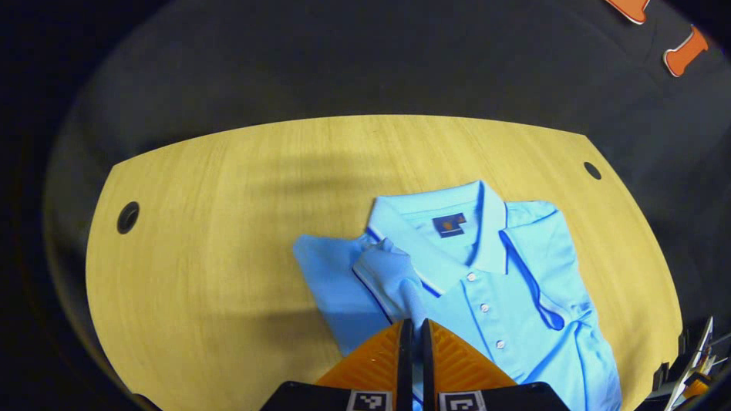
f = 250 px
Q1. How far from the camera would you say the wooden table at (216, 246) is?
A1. 232 mm

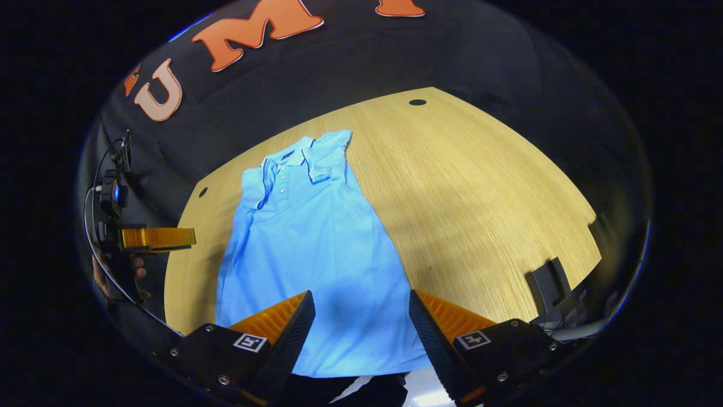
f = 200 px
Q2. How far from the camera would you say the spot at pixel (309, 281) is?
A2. 235 mm

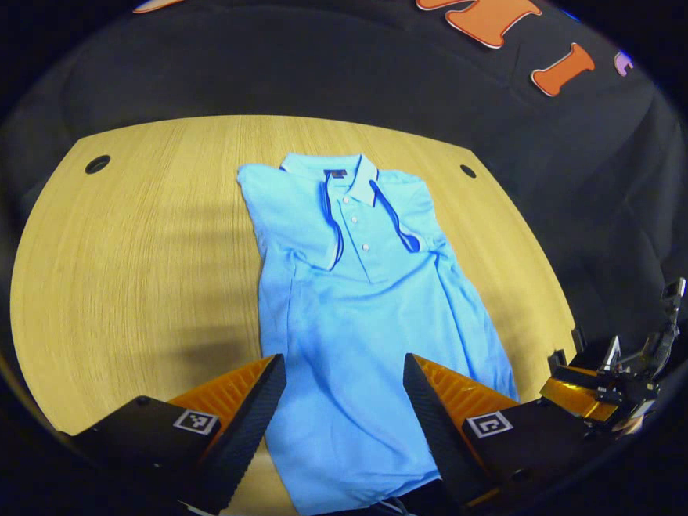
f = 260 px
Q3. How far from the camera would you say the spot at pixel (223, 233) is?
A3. 288 mm

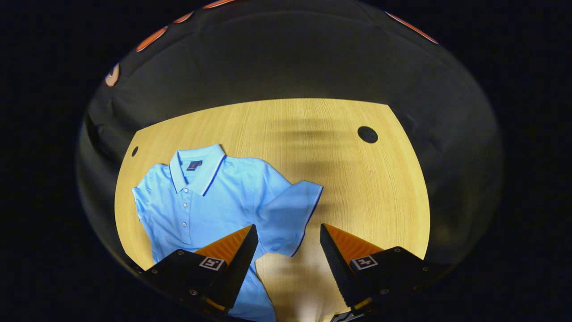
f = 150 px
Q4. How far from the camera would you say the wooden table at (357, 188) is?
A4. 235 mm

